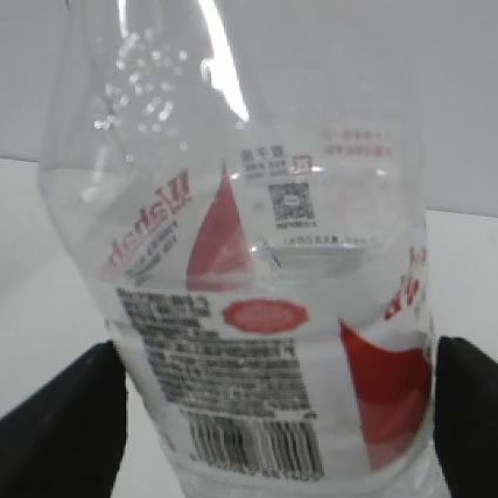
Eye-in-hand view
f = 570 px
Question: Up or down relative to the camera picture to get the arm pointing at the bottle near (257, 349)?
Answer: Up

Question: How far do the fingertips need to slide left or right to match up with the bottle near (257, 349)?
Answer: Left by 0.4 cm

